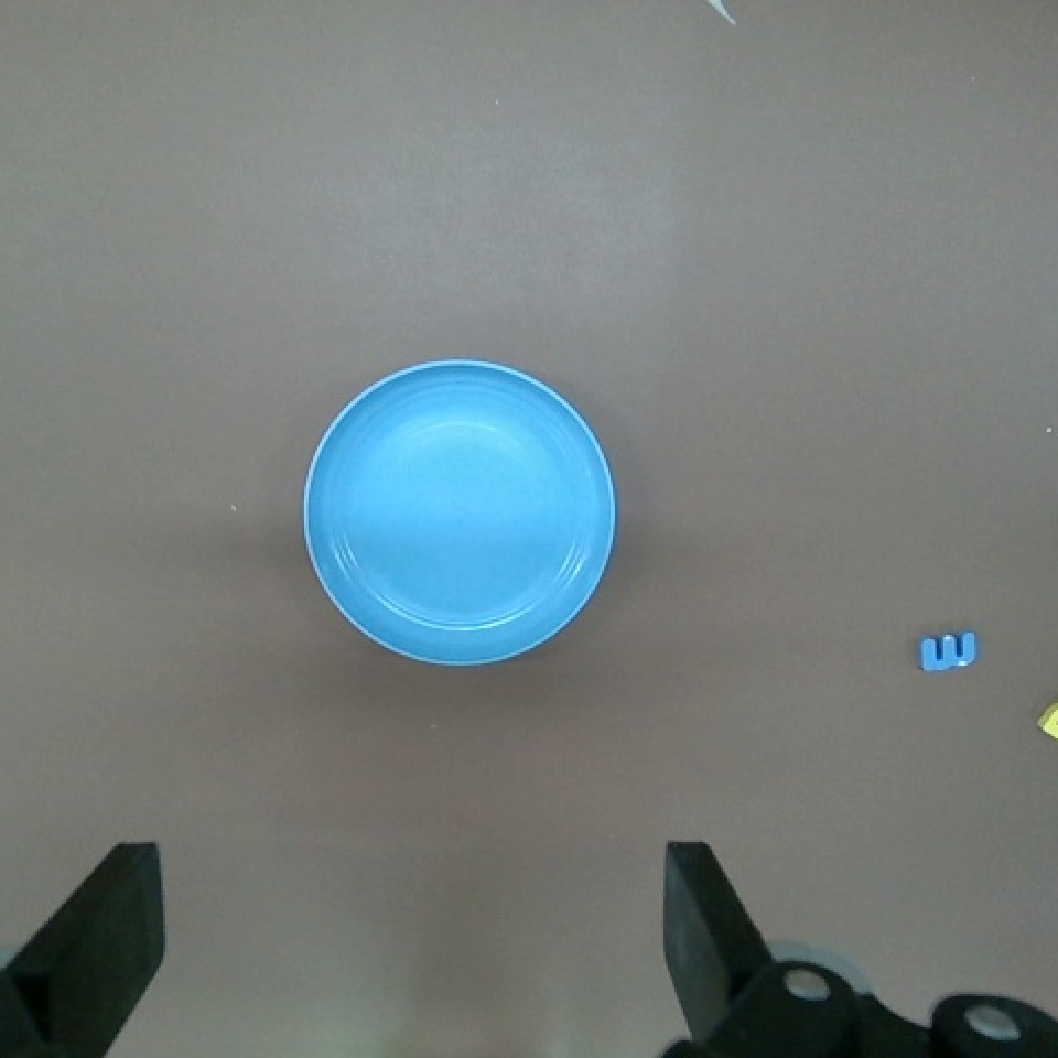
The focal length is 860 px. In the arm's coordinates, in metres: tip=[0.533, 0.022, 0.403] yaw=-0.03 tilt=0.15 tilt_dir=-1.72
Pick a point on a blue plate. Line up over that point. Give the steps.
Blue plate: pixel (459, 510)
Where the gripper would land: (463, 485)
Error right in the image ≈ -0.002 m
Error up in the image ≈ -0.017 m
Image right, in the arm's axes = (cos(yaw), sin(yaw)) = (cos(-0.03), sin(-0.03)) = (1.000, -0.030)
Image up, in the arm's axes = (-sin(yaw), cos(yaw)) = (0.030, 1.000)
Move = error right × image right + error up × image up = -0.002 × (1.000, -0.030) + (-0.017) × (0.030, 1.000) = (-0.003, -0.017) m
Goal = tip + move = (0.533, 0.022) + (-0.003, -0.017) = (0.530, 0.005) m
Length of the move = √((-0.003)² + (-0.017)²) = 0.017 m
Already lined up (within 0.02 m)? 0.017 < 0.02, so yes
